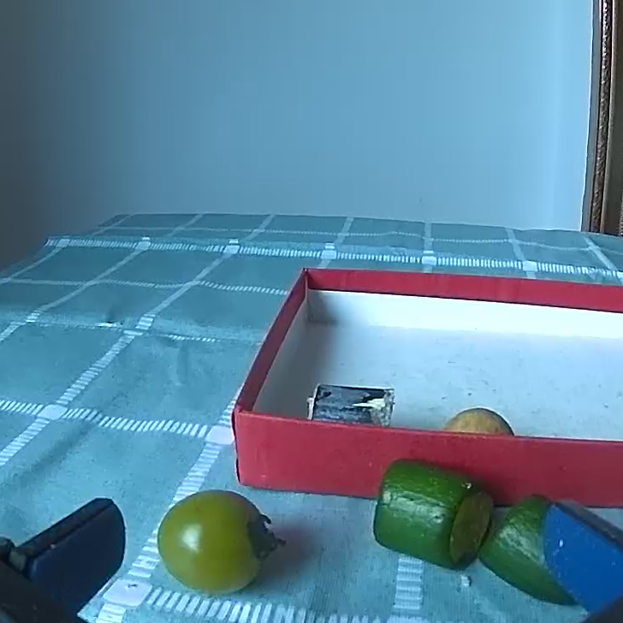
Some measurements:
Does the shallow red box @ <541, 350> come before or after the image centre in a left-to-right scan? after
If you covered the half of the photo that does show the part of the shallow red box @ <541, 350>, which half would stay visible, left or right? left
